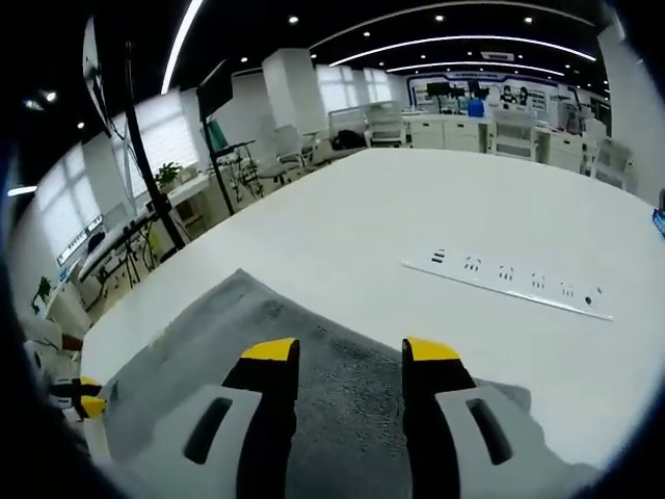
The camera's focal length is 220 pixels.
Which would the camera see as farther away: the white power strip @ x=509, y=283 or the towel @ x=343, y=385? The white power strip lies farther out.
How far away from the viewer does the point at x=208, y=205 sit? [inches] Around 107.2 in.
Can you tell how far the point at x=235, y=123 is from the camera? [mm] That's 3622 mm.
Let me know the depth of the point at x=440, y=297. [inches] Depth: 7.6 in.
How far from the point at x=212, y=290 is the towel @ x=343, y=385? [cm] Roughly 23.0 cm.
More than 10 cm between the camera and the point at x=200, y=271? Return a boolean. true
